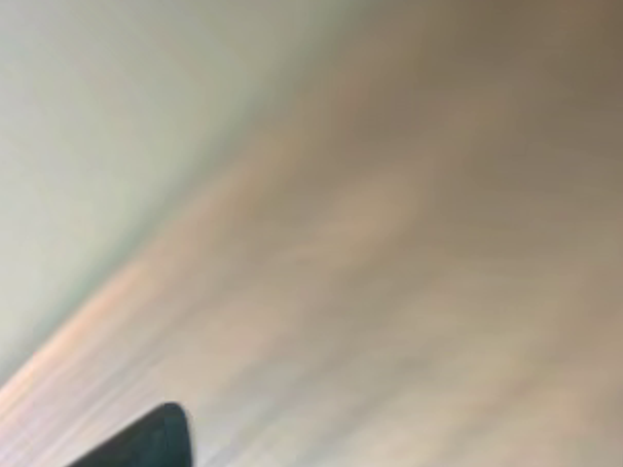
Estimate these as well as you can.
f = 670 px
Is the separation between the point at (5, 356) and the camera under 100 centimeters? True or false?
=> true
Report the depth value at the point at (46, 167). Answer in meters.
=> roughly 0.570 meters
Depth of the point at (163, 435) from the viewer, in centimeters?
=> roughly 8.9 centimeters
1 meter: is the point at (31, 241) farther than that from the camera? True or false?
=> false
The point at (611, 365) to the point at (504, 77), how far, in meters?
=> roughly 0.222 meters
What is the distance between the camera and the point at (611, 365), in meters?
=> roughly 0.354 meters
